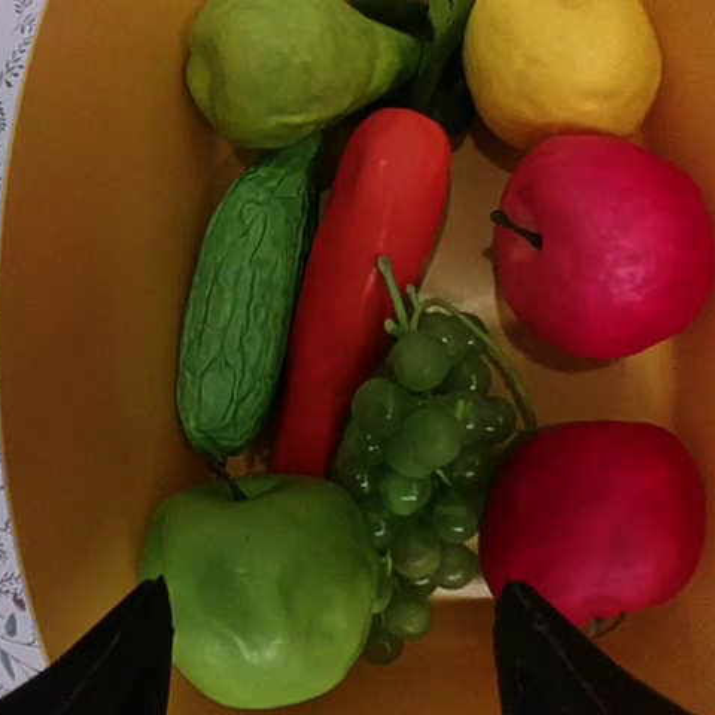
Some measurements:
Operator: If the magenta-red fruit at (595, 514) were slid left in the camera's view with the gripper held still, would the two get closer?
Robot: Yes
Operator: To back off from the yellow round fruit at (551, 66), should the gripper head right or left in the camera's view?
Robot: Left
